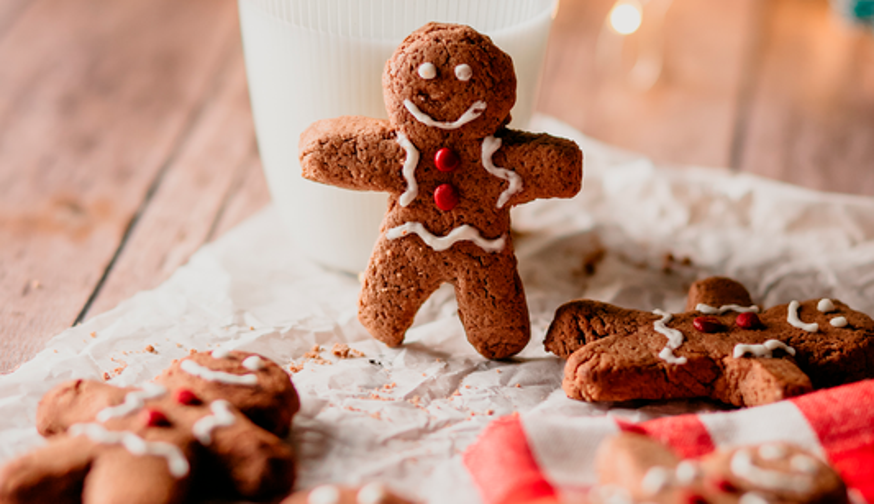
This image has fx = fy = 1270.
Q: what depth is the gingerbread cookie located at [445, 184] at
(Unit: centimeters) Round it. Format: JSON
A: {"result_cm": 35}
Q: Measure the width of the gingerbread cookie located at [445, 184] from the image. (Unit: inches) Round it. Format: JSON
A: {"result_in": 3}
